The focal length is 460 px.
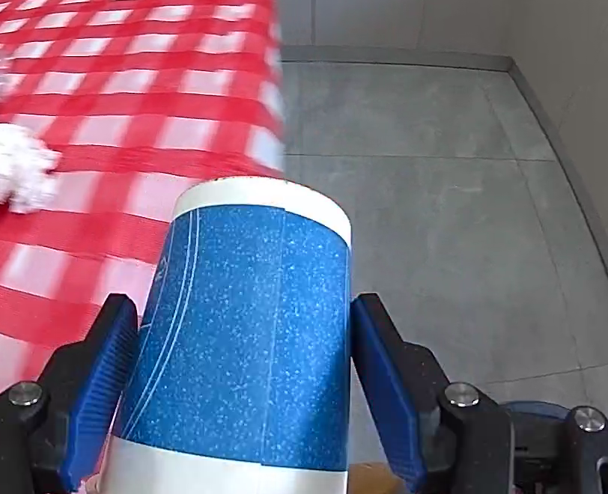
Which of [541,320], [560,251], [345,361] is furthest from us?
[560,251]

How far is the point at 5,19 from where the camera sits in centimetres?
39.0

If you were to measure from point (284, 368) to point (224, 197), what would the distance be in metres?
0.045

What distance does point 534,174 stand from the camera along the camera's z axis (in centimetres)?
148.0

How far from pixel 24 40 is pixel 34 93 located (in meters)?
0.113

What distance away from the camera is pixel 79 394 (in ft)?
0.253

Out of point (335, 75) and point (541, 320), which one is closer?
point (541, 320)

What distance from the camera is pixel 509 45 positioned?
66.49 inches

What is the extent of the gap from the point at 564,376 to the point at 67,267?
1.259 meters

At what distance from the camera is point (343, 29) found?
5.431 feet

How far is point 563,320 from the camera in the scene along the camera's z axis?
1.176m

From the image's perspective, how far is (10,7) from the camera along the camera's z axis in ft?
1.335

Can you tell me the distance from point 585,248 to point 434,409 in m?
1.522

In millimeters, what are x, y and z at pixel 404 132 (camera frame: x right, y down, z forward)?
(364, -394, 1572)

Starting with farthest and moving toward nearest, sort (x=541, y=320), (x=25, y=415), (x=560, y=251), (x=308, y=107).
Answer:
(x=308, y=107), (x=560, y=251), (x=541, y=320), (x=25, y=415)

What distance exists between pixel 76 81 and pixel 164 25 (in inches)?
3.94

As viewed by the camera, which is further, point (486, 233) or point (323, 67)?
point (323, 67)

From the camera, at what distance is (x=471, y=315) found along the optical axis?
1188 millimetres

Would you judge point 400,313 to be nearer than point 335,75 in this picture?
Yes

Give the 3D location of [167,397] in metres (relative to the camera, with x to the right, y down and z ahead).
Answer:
(-0.028, 0.032, 0.090)

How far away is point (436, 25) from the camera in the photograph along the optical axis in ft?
5.352

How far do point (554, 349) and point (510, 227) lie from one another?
415 millimetres

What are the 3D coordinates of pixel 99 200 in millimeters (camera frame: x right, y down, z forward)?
(-117, -25, 244)
